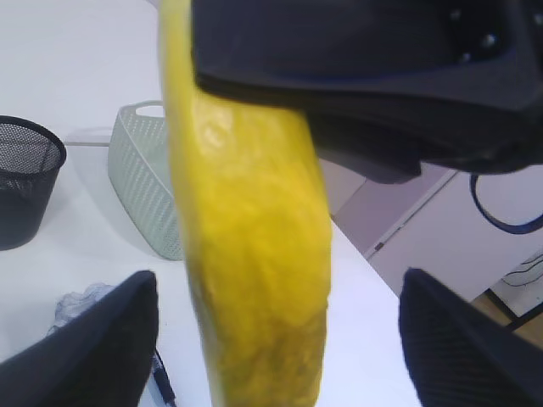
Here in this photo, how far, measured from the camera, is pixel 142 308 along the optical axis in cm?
10.4

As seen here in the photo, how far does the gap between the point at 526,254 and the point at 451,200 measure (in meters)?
0.311

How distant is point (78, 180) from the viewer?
0.520 m

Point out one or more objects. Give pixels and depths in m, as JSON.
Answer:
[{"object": "banana", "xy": [255, 255], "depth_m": 0.090}]

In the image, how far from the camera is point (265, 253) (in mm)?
90

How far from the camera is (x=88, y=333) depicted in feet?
0.275

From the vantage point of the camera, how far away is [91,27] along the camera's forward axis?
2.724ft

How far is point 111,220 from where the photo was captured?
502 millimetres

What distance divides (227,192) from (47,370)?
45 mm

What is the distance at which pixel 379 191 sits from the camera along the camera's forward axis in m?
1.934

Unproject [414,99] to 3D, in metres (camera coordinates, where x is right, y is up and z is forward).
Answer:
(0.029, 0.018, 0.085)

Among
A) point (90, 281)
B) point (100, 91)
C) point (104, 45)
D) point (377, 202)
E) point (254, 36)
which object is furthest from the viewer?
point (377, 202)

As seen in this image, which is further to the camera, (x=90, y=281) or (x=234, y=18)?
(x=90, y=281)

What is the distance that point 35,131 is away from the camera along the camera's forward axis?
1.376ft

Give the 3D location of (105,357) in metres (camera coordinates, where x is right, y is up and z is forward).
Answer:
(-0.034, -0.034, 0.086)

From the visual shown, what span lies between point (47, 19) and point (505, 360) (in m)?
0.885

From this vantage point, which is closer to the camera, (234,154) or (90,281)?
(234,154)
